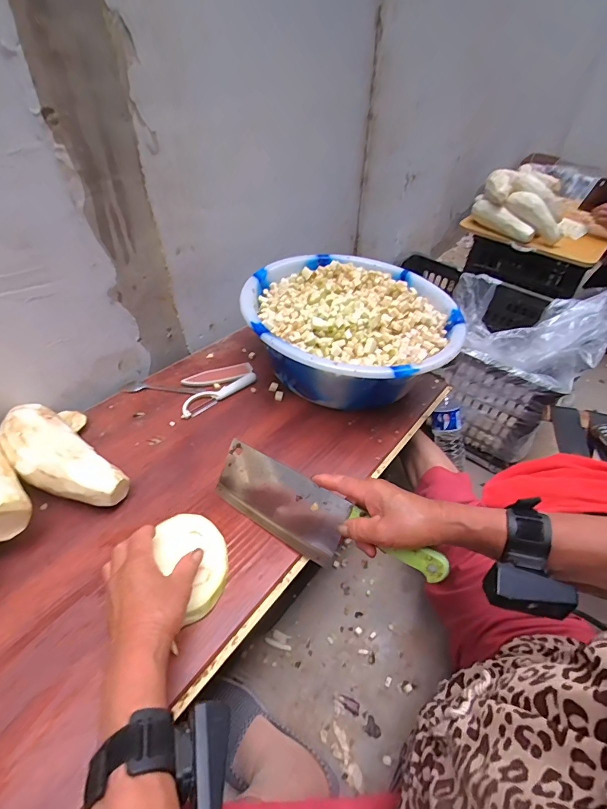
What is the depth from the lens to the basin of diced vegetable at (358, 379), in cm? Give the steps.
Edges: (244, 320), (464, 320)
Physical size across the view ≈ 38.8 cm
Size in the image = 464 - 244 = 220 px
Focal length ≈ 390 px
Depth = focal length × physical size / size in the image = 390 × 38.8 / 220 = 68.8 cm
